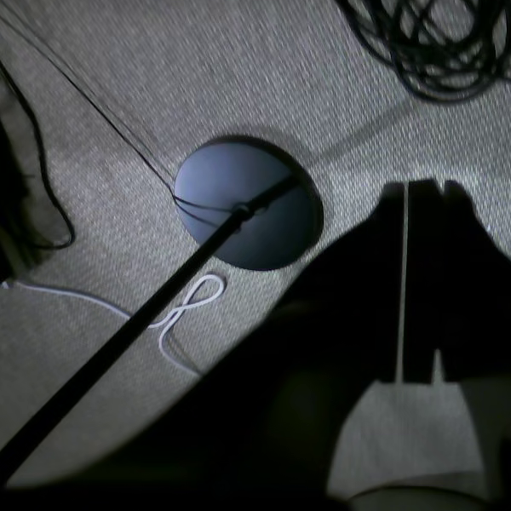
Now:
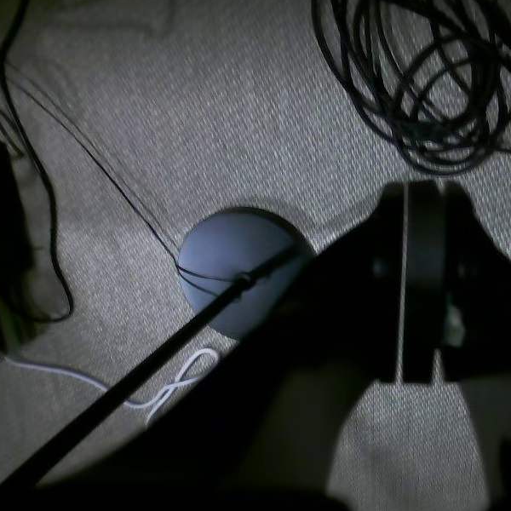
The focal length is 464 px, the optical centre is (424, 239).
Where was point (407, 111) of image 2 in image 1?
[407, 33]
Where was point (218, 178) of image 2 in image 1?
[207, 104]
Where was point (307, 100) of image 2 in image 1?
[297, 18]
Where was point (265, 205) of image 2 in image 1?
[259, 133]
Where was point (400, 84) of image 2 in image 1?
[399, 1]
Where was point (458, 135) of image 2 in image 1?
[462, 60]
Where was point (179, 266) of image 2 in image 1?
[175, 196]
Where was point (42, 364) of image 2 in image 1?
[52, 287]
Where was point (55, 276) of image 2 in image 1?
[52, 204]
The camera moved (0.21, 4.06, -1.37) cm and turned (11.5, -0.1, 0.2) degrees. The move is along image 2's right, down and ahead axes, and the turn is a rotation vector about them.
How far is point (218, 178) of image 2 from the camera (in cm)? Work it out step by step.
Same point in image 1: (207, 104)
Lens distortion: small
Without the rotation = (207, 104) rotated by (-11.5, 0.1, -0.2) degrees = (216, 201)
Parallax in y = 201 − 178 = 23 px
Pixels from centre = 201 − 239 = -38 px
Depth = (focal length × move down − pixels from centre × move ahead) / parallax = (464 × 4.06 − (-38) × (-1.37)) / 23 = (1883.84 − 52.06) / 23 = 1831.78 / 23 = 79.6 cm
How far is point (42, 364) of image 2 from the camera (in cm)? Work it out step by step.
Same point in image 1: (52, 287)
Lens distortion: too large to triangulate
Estimated depth ≈ 98.1 cm
